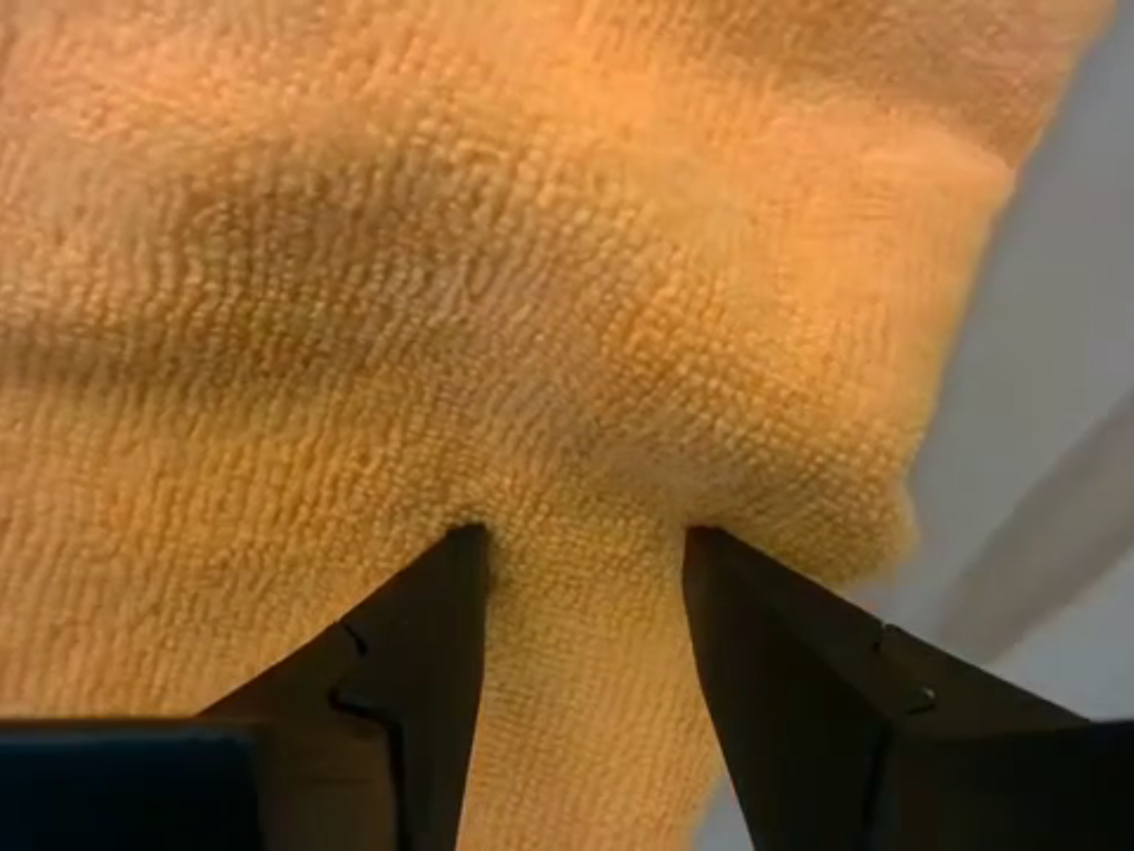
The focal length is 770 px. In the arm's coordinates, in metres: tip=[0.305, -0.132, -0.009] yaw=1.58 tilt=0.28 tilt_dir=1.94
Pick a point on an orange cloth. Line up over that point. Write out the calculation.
Orange cloth: pixel (582, 620)
Going straight down, the gripper lands at: (593, 559)
Offset right in the picture: about -0.001 m
Offset up in the picture: about -0.010 m
Picture right, in the arm's axes = (cos(yaw), sin(yaw)) = (cos(1.58), sin(1.58)) = (-0.009, 1.000)
Picture up, in the arm's axes = (-sin(yaw), cos(yaw)) = (-1.000, -0.009)
Move = offset right * picture right + offset up * picture up = -0.001 * (-0.009, 1.000) + (-0.010) * (-1.000, -0.009) = (0.010, -0.001) m
Goal = tip + move = (0.305, -0.132) + (0.010, -0.001) = (0.315, -0.133) m
Length of the move = sqrt(0.010^2 + (-0.001)^2) = 0.010 m
Lined up already (within 0.02 m)? 0.010 < 0.02, so yes
